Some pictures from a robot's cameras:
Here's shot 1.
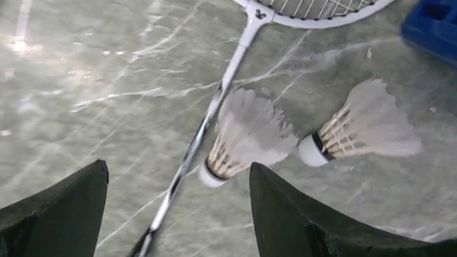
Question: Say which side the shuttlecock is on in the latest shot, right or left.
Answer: right

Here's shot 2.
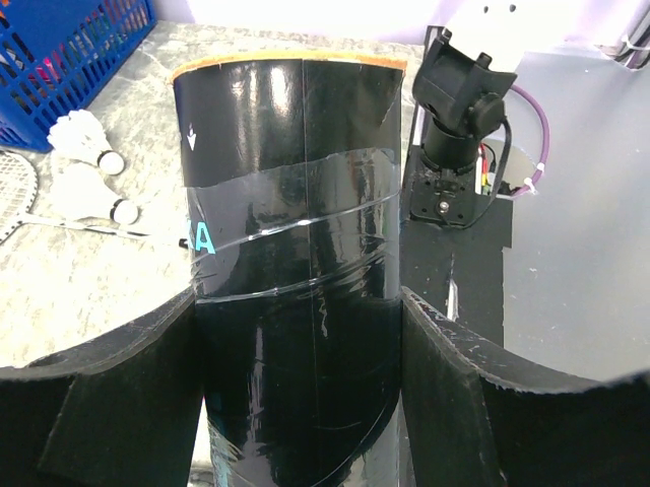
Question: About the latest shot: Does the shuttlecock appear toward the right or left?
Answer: left

